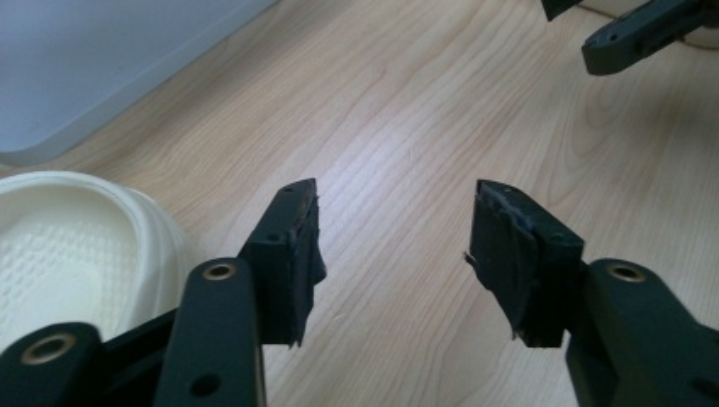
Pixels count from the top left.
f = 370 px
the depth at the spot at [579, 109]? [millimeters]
248

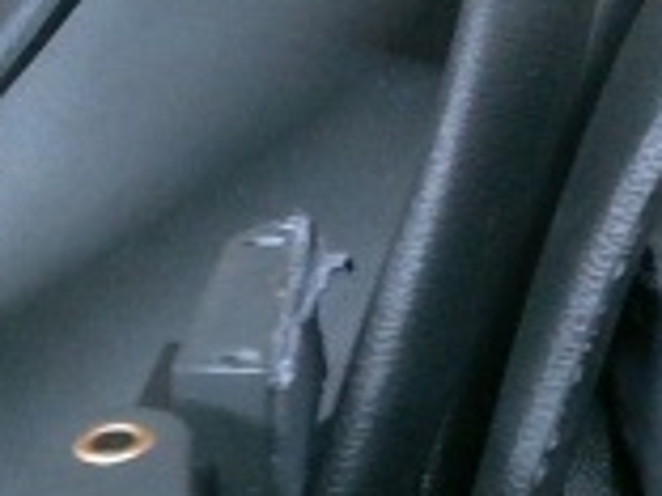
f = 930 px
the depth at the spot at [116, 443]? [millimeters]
72

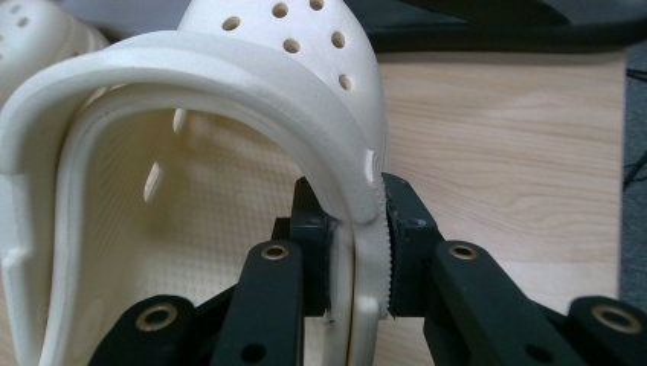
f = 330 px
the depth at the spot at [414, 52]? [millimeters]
254

